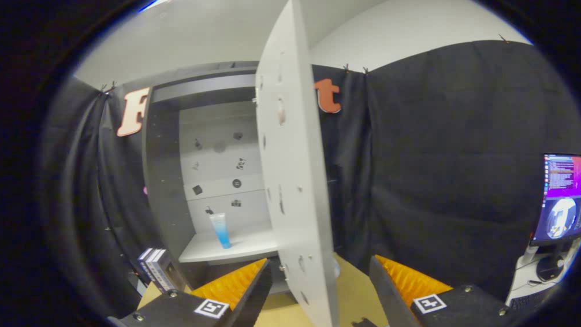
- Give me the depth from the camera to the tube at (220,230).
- About 47.9 cm.
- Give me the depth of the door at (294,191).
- About 22.3 cm.
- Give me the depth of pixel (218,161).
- About 76.7 cm.
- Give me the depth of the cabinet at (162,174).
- About 51.8 cm.
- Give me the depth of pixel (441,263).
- About 63.3 cm.
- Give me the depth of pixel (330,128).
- About 110.3 cm.
